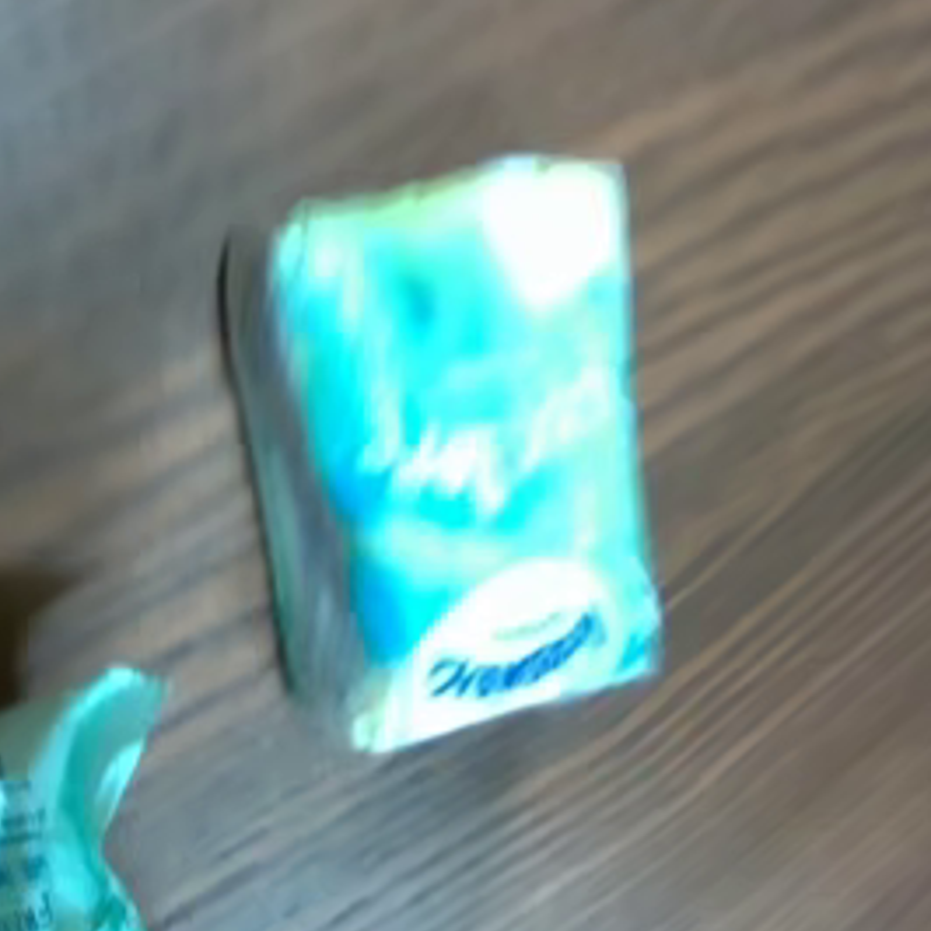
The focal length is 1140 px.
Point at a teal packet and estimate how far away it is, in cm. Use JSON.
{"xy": [428, 299], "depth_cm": 14.5}
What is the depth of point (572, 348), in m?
0.15
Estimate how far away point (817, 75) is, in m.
0.19
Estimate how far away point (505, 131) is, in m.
0.17
